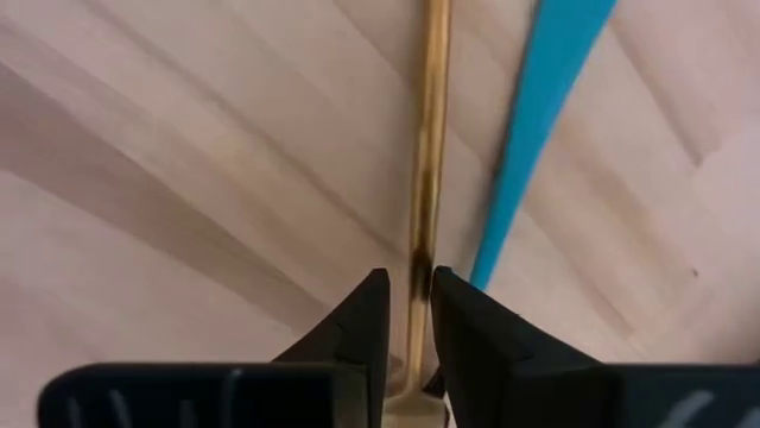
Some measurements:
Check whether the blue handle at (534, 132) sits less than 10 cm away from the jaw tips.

yes

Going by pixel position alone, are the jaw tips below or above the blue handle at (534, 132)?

below

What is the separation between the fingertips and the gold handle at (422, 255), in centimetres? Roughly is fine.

1 cm

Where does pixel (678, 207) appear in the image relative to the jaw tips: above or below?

above

